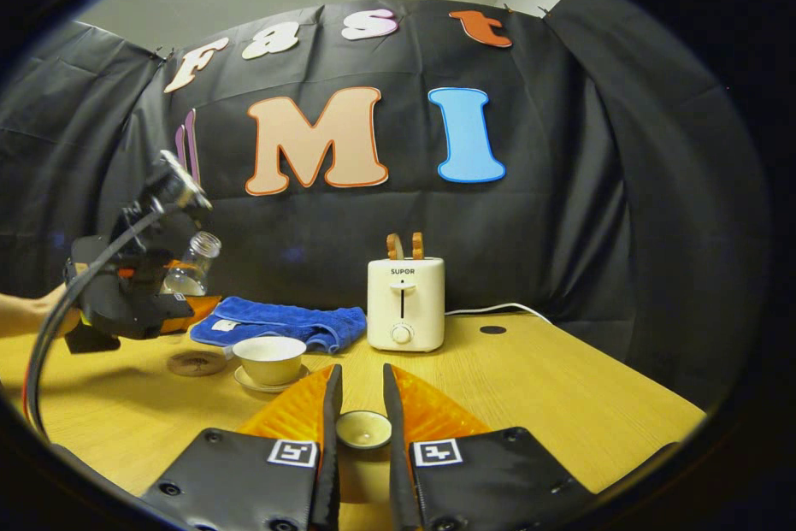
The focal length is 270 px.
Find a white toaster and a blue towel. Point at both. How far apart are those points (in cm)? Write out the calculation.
White toaster: pixel (404, 313), depth ≈ 40.1 cm
Blue towel: pixel (328, 330), depth ≈ 43.6 cm
Offset in the image plane ≈ 13.0 cm
Depth offset = 43.6 - 40.1 = 3.5 cm
Total distance = √(offset in the image plane² + depth offset²) = √(13.0² + 3.5²) = 13.5 cm
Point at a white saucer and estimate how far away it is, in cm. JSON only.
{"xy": [241, 375], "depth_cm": 28.1}
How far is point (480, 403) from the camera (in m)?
0.233
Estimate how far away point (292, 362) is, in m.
0.269
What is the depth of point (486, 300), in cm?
59.9
